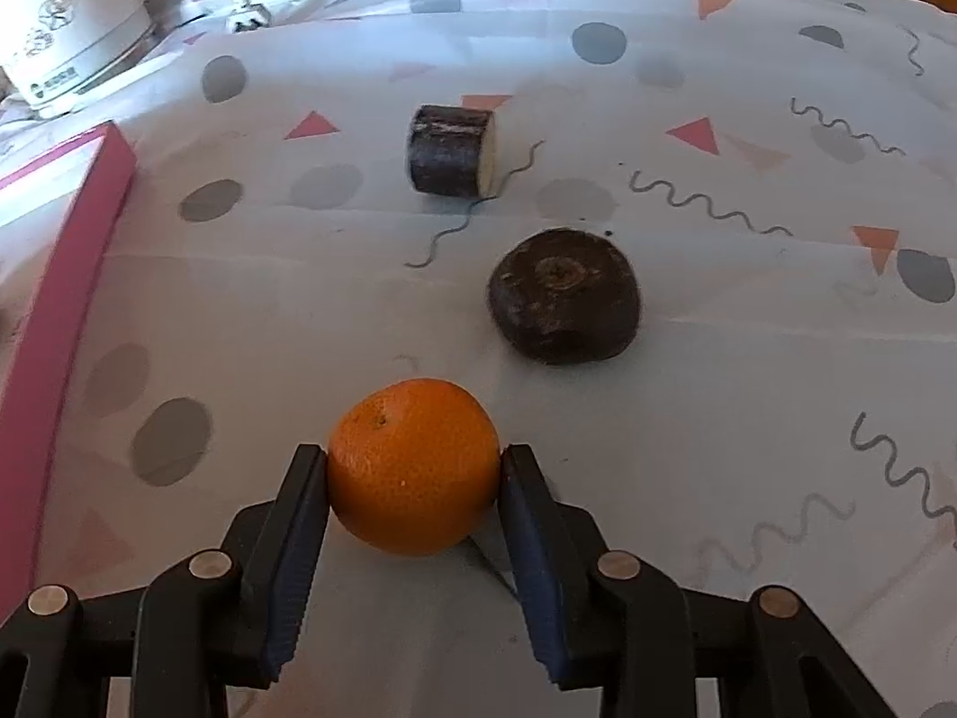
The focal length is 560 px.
[request] Planning a pinch grasp on the dark round fruit: how wide is it? Answer in a sentence.
[reply] The real-world width of the dark round fruit is close to 4.4 centimeters.
[request] Could you work out the distance between the dark round fruit at [561, 294] and the pink-rimmed tray at [46, 295]? Answer in a sentence.
[reply] From the dark round fruit to the pink-rimmed tray it is 18.4 centimeters.
